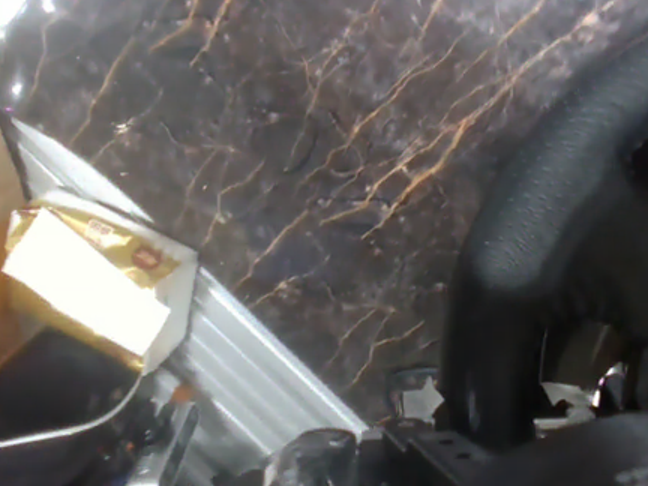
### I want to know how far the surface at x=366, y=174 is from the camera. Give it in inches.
~16.0in

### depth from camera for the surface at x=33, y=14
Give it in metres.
~0.442m

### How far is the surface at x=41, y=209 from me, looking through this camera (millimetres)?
~474mm

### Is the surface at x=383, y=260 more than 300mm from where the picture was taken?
yes

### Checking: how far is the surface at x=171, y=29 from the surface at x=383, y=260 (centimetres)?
~18.8cm

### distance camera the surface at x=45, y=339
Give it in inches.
~22.1in

